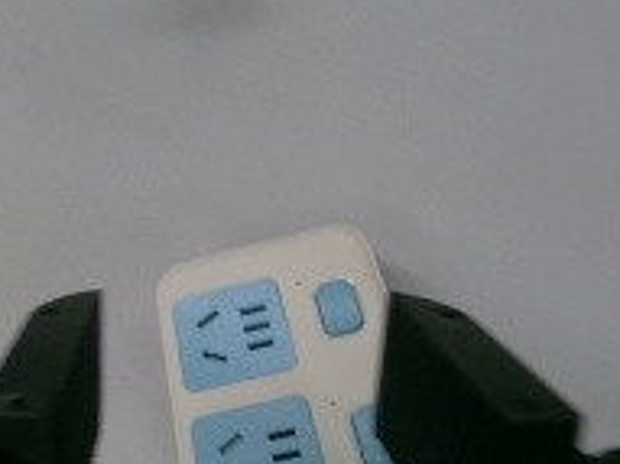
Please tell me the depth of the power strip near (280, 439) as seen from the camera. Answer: 19.3 centimeters from the camera.
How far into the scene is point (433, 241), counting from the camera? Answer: Approximately 26.4 centimeters.
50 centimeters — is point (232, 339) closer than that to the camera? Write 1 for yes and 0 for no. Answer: 1
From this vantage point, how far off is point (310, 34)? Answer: That's 33.9 centimeters.
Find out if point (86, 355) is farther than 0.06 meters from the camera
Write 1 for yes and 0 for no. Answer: 1
